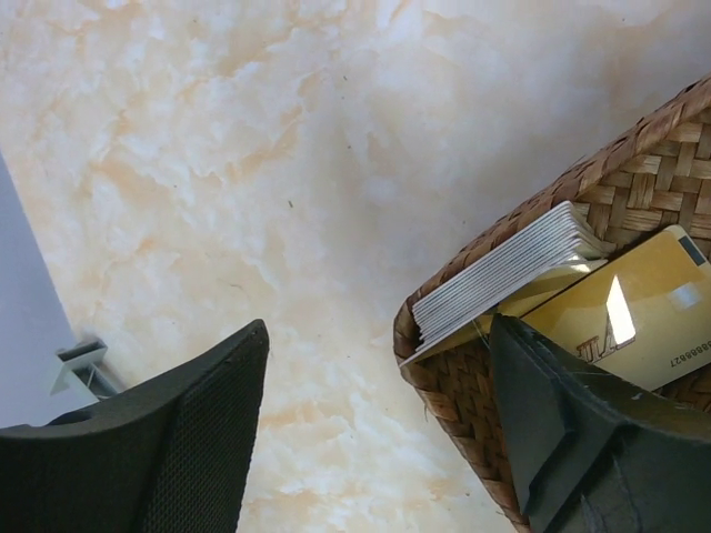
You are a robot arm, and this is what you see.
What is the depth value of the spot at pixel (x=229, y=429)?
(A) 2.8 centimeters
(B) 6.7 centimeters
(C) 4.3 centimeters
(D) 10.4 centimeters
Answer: (D) 10.4 centimeters
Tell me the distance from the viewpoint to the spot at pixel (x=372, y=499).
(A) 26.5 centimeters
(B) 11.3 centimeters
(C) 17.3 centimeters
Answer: (A) 26.5 centimeters
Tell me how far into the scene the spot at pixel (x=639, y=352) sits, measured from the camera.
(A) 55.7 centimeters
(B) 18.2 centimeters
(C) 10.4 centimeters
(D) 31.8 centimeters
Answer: (B) 18.2 centimeters
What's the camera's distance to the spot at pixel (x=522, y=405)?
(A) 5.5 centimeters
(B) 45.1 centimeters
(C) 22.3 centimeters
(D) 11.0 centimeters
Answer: (D) 11.0 centimeters
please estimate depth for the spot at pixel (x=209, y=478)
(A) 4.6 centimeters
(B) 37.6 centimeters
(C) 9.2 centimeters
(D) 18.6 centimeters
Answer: (C) 9.2 centimeters
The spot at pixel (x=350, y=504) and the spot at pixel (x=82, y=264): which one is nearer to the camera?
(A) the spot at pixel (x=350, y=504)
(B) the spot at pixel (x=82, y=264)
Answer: (A) the spot at pixel (x=350, y=504)
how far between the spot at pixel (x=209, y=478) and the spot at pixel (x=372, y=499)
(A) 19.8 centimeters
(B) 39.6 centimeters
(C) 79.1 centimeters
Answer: (A) 19.8 centimeters
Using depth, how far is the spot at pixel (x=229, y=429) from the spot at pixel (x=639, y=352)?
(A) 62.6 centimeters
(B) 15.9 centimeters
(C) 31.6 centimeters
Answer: (B) 15.9 centimeters
